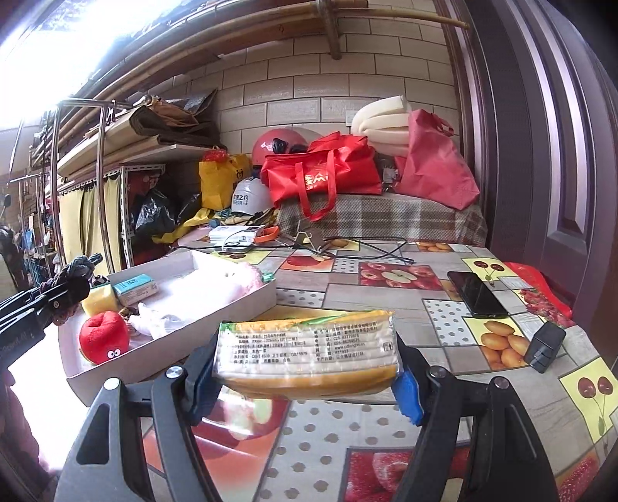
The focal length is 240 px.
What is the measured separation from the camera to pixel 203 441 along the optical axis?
13.6 cm

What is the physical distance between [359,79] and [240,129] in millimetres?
658

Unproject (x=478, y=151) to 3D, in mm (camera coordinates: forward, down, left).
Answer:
(654, -419, -649)

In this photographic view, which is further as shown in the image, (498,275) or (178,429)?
(498,275)

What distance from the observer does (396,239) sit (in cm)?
66.8

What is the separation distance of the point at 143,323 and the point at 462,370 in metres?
0.353

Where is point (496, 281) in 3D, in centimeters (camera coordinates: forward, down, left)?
(38.5, 4.2, -40.1)

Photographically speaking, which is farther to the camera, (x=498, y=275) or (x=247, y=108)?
(x=247, y=108)

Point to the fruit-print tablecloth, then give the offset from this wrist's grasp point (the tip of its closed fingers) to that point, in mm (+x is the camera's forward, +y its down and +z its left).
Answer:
[386,293], offset (247, 15, -130)

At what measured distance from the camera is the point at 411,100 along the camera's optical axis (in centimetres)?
86.0

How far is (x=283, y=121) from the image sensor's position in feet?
3.374

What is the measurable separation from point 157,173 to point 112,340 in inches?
46.80

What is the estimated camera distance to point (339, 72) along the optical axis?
0.887m

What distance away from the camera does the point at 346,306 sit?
34.1cm

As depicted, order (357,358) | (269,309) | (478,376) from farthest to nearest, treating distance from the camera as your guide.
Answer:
(269,309), (478,376), (357,358)

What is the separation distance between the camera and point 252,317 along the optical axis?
308 millimetres

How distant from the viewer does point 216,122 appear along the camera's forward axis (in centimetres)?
108.9

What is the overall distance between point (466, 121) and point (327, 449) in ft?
3.600
